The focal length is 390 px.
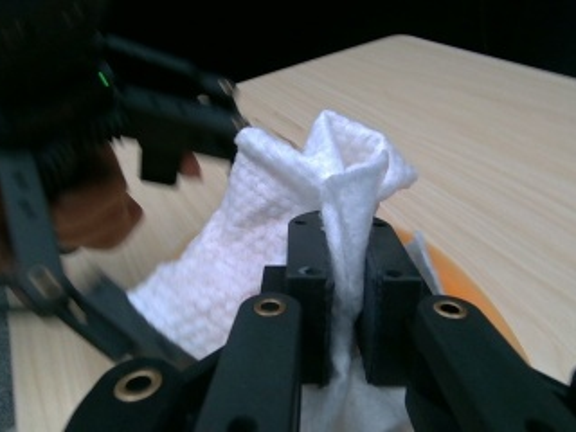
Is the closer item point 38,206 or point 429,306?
point 429,306

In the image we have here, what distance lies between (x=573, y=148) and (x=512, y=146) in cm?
5.1

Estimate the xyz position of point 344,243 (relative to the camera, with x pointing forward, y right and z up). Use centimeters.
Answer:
(8.6, 1.2, -0.6)

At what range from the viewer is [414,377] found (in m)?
0.069

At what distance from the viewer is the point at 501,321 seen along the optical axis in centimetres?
21.7

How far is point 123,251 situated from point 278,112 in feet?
0.802

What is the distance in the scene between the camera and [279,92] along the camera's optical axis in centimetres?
50.2

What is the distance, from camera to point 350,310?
0.279 feet

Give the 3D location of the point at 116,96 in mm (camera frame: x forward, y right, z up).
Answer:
(153, -67, 47)

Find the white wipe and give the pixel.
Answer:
(330,180)

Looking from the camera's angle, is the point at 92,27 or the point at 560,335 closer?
the point at 92,27

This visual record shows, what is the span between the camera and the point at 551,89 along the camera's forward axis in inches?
17.23

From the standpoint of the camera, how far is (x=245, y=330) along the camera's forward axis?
63mm

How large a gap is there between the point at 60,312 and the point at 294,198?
0.073m

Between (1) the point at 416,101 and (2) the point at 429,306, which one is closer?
(2) the point at 429,306

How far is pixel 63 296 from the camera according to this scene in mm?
112

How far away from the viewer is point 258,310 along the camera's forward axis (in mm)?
69

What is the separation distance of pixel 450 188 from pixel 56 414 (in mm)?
304
